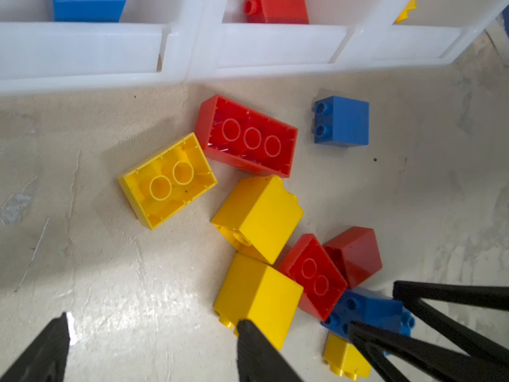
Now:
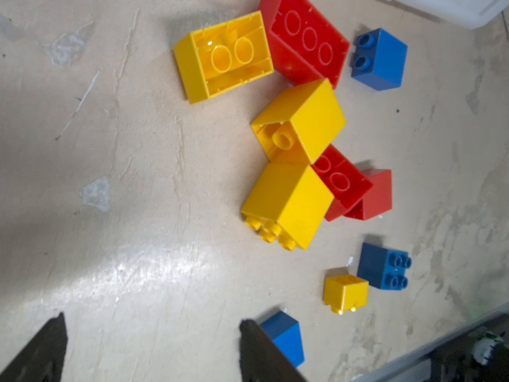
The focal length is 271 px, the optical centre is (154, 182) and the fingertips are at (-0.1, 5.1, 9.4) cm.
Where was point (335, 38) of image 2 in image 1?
[281, 128]
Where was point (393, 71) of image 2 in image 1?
[357, 132]
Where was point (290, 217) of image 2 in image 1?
[258, 318]
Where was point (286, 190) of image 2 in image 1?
[251, 291]
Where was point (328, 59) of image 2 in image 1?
[277, 150]
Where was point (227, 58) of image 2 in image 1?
[166, 186]
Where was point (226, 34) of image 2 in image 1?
[162, 165]
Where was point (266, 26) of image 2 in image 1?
[202, 144]
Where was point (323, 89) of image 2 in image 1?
[272, 187]
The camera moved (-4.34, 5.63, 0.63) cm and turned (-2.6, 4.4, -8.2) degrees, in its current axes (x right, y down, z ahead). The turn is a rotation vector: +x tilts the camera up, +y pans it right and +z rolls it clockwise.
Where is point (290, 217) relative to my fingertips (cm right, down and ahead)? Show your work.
In image 1: (258, 318)
Lens distortion: small
With the camera's turn undone = (258, 318) rotated by (2.6, -4.4, 8.2) degrees = (214, 311)
Shift in y = 311 - 217 = 94 px
Pixels from centre = 311 - 182 = 129 px
Depth = (focal length × move down - pixels from centre × move ahead) / shift = (271 × 5.63 - 129 × 0.63) / 94 = (1525.73 - 81.27) / 94 = 1444.46 / 94 = 15.4 cm
Right of the camera = (x - centre x) × depth / focal length = (290 - 154) × 15.4 / 271 = 7.7 cm
Down from the camera = (y - centre y) × depth / focal length = (217 - 182) × 15.4 / 271 = 2.0 cm
Offset = (right, down, depth) - fingertips = (7.7, 2.0, 15.4) - (-0.1, 5.1, 9.4) = (7.8, -3.1, 6.0) cm
Would closing now pinch that exact spot? no
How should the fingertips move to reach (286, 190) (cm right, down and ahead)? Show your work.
In image 1: (251, 291)
Lens distortion: small
With the camera's turn undone = (251, 291) rotated by (2.6, -4.4, 8.2) degrees = (212, 286)
Shift in y = 286 - 190 = 96 px
Pixels from centre = 286 - 182 = 104 px
Depth = (focal length × move down - pixels from centre × move ahead) / shift = (271 × 5.63 - 104 × 0.63) / 96 = (1525.73 - 65.52) / 96 = 1460.21 / 96 = 15.2 cm
Right of the camera = (x - centre x) × depth / focal length = (286 - 154) × 15.2 / 271 = 7.4 cm
Down from the camera = (y - centre y) × depth / focal length = (190 - 182) × 15.2 / 271 = 0.4 cm
Offset = (right, down, depth) - fingertips = (7.4, 0.4, 15.2) - (-0.1, 5.1, 9.4) = (7.5, -4.7, 5.8) cm
Would closing now pinch that exact spot? no
